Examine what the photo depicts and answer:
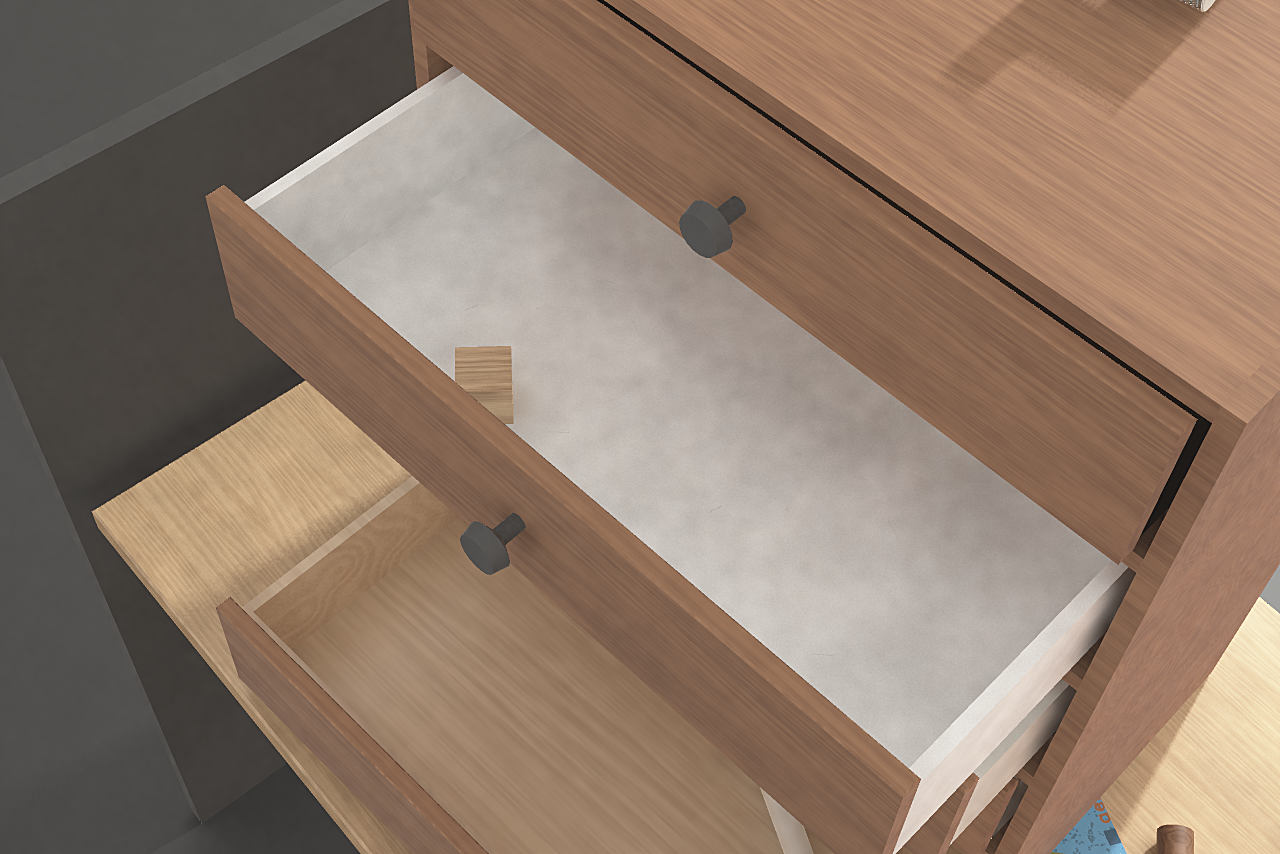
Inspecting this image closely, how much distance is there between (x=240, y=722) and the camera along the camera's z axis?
70.93 inches

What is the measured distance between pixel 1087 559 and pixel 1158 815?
1.292 feet

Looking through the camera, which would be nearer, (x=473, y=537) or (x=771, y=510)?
(x=473, y=537)

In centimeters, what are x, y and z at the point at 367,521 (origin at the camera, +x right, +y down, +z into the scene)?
(-19.0, 6.6, 124.5)

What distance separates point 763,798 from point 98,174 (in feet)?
2.010

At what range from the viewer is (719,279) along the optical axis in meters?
1.030

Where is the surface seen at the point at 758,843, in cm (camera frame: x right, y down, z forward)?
(8.0, 28.1, 120.2)

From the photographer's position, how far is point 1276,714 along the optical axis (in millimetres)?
1289

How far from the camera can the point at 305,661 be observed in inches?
50.01

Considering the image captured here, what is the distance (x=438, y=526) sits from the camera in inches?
52.31

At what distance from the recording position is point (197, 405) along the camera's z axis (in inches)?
55.59

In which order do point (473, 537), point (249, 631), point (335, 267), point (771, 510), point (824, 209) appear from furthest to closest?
point (249, 631) > point (335, 267) > point (771, 510) > point (473, 537) > point (824, 209)

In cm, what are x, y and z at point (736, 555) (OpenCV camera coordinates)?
(5.0, 6.7, 92.3)

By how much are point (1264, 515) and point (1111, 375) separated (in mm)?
260

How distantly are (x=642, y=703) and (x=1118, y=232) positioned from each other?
613 mm

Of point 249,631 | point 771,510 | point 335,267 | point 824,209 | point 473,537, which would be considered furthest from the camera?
point 249,631

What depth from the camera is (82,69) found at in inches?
99.86

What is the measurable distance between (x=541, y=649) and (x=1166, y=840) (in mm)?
450

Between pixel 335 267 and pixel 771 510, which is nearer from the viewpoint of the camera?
pixel 771 510

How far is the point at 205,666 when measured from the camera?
1.683m

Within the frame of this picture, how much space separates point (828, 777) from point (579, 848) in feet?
1.469

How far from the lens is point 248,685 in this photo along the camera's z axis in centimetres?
125.5

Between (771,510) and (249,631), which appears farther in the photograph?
(249,631)
